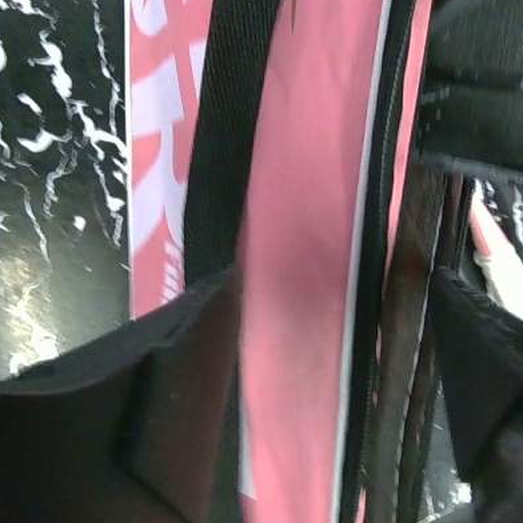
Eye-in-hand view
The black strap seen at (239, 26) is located 0.07 metres from the end effector's fingertips.
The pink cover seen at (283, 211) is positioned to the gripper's left.
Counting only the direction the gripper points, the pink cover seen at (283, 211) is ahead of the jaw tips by 0.01 metres.
